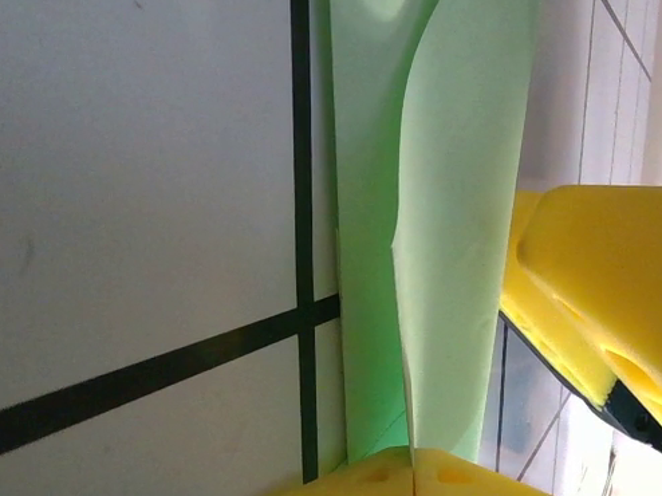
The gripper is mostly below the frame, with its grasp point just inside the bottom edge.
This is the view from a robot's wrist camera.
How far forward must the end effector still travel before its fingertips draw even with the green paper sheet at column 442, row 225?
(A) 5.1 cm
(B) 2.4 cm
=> B
